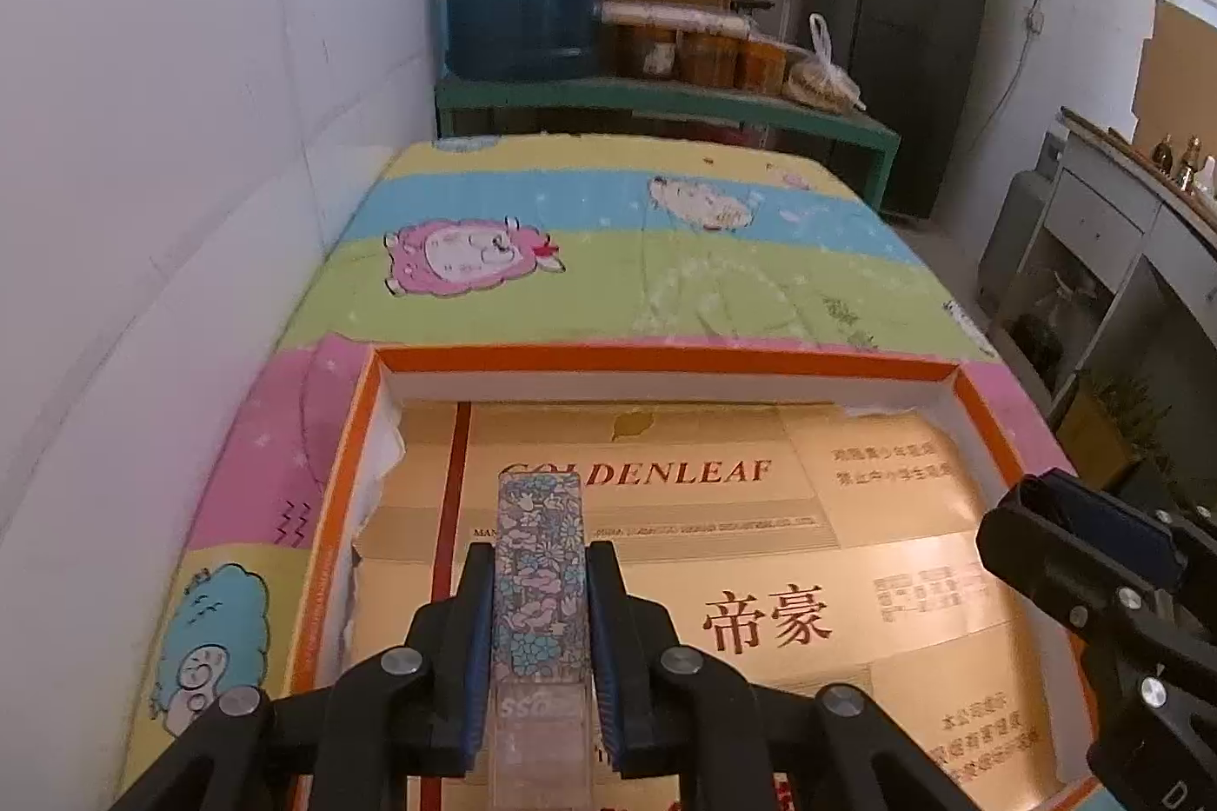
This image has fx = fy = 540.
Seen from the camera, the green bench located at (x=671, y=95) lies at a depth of 707 mm.
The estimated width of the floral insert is 19 mm.
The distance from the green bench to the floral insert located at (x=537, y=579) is 833 mm.
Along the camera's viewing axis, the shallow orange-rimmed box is 226 mm out.
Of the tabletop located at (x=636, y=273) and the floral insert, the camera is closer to the floral insert.
